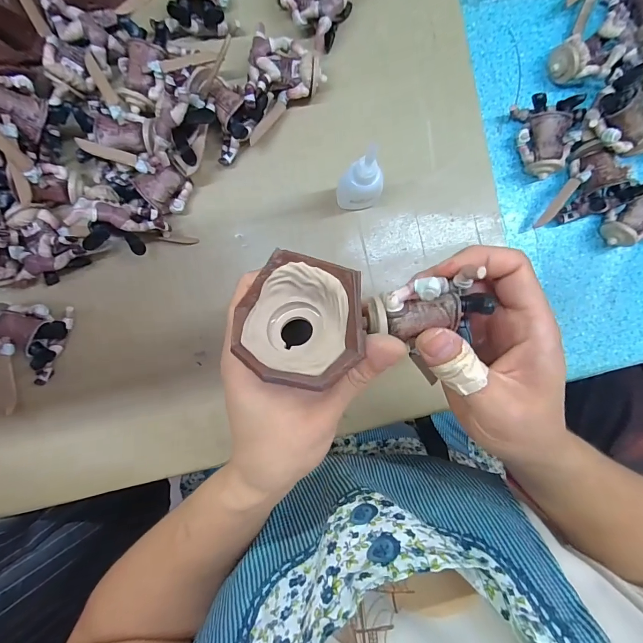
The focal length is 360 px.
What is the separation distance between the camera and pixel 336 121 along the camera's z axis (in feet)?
0.978

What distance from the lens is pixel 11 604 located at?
0.851 ft

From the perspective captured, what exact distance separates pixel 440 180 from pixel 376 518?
0.855 ft

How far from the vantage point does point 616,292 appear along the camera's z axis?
1.027 feet

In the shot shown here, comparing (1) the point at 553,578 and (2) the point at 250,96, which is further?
(2) the point at 250,96

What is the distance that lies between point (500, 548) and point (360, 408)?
0.135m

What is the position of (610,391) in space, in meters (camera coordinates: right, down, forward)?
(0.418, 0.101, 0.520)

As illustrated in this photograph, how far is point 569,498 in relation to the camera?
22.3cm

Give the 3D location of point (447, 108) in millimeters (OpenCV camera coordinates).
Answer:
(106, -178, 301)

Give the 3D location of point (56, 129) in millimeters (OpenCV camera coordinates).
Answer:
(-199, -145, 270)

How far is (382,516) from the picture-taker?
195mm

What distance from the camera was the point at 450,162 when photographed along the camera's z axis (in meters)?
0.303

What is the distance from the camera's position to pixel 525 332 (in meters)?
0.177

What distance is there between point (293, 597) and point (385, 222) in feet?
0.870

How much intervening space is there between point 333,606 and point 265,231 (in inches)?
9.95

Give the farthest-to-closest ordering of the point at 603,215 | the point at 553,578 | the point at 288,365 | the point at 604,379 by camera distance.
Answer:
the point at 604,379, the point at 603,215, the point at 553,578, the point at 288,365

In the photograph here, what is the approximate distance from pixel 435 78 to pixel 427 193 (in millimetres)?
94

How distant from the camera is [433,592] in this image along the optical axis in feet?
0.650

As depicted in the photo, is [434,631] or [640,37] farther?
[640,37]

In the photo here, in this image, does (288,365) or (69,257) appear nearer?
(288,365)

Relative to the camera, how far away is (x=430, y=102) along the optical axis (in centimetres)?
30.0

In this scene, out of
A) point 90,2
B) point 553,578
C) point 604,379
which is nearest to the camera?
point 553,578

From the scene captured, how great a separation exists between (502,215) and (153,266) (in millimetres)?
297
